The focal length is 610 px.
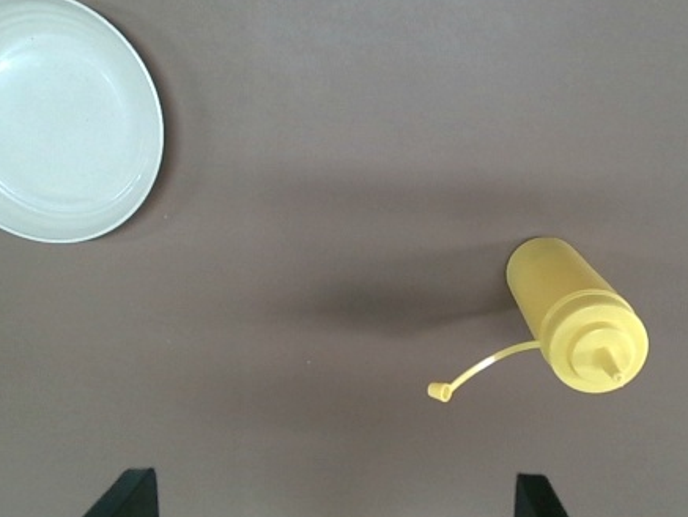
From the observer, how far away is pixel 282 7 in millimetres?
483

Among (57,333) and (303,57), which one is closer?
(303,57)

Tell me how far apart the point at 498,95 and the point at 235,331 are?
0.310m

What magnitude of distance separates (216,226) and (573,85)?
0.320 meters

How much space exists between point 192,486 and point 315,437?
140mm

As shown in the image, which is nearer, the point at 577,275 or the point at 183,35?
the point at 577,275

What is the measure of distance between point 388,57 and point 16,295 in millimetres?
398

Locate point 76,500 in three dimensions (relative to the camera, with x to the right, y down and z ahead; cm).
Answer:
(-27.4, 24.8, 63.6)

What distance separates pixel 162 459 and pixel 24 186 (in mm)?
287

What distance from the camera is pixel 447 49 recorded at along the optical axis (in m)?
0.479

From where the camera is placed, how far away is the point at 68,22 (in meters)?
0.490

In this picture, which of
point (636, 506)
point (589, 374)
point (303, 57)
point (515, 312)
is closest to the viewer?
point (589, 374)

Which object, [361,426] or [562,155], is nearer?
[562,155]

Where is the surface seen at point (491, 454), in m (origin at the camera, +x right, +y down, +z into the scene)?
(0.144, 0.190, 0.579)

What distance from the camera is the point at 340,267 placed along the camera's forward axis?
0.538m

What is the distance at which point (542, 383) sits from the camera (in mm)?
553

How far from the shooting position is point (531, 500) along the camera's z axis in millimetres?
129

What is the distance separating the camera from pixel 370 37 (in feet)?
1.582

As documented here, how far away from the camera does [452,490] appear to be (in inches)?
23.41

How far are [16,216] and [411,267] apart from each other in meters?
0.343

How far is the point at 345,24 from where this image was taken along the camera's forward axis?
48.1 centimetres

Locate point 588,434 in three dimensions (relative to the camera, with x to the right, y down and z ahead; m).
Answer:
(0.233, 0.167, 0.564)

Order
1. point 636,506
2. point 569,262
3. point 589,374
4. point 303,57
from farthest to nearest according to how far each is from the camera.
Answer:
point 636,506 → point 303,57 → point 569,262 → point 589,374
